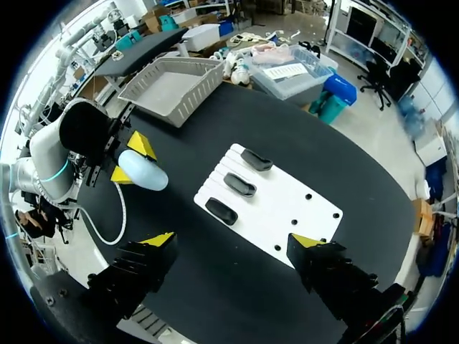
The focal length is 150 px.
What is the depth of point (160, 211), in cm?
32.5
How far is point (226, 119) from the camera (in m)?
0.37
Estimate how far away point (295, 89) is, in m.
0.48
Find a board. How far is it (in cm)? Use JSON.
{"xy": [287, 216], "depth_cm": 28.2}
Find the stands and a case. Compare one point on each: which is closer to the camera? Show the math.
Stands: pixel (240, 183), depth ≈ 28.3 cm
Case: pixel (142, 171), depth ≈ 11.4 cm
Depths: 11.4 < 28.3
Answer: case
